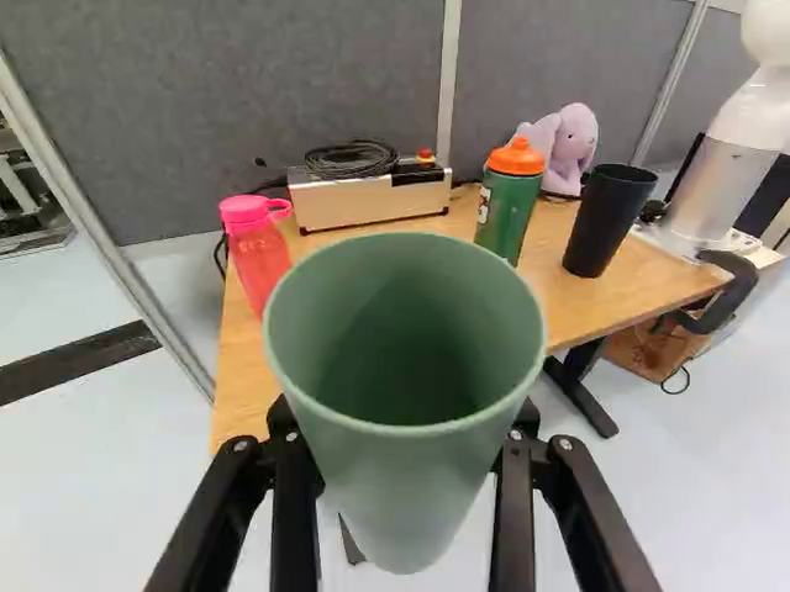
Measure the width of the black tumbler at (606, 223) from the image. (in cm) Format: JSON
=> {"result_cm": 8.3}
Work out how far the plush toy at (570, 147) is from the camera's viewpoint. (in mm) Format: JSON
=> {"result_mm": 710}
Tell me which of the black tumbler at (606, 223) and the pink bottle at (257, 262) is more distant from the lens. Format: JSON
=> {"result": "black tumbler"}
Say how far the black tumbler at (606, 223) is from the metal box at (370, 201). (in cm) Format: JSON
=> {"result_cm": 44.7}
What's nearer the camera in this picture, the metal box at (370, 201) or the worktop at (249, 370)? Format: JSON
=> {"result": "worktop"}
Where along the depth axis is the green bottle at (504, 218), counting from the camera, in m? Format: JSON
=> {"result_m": 0.402}
